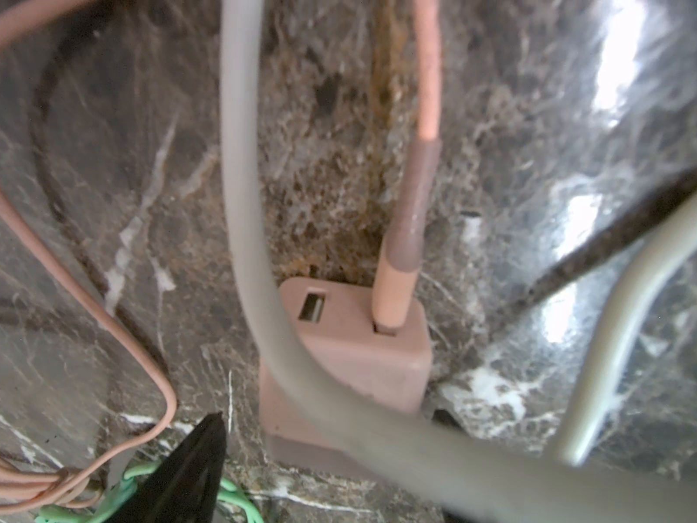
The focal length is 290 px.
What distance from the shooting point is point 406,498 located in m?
0.137

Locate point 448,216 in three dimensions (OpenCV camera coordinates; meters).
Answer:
(0.024, -0.010, 0.073)

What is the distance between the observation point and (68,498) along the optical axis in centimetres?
15.5

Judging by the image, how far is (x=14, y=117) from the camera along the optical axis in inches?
2.78

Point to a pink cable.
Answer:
(409, 204)

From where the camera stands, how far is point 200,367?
11.0 centimetres

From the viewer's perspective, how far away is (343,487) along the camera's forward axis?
13.8cm

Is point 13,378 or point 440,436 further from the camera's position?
point 13,378

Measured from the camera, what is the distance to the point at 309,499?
0.486 ft

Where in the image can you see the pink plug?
[344, 362]

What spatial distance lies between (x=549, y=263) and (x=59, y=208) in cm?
13.8

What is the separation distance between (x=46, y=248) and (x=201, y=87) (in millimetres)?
78

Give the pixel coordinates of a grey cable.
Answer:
(254, 226)

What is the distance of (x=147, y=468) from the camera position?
0.477 ft

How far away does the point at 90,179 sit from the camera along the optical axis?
77mm

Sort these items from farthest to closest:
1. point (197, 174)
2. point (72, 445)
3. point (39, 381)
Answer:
point (72, 445) > point (39, 381) > point (197, 174)

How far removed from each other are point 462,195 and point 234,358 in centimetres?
9.1

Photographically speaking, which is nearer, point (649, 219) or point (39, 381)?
point (649, 219)

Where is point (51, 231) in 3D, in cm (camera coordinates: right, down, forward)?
(-9.5, -0.9, 8.7)
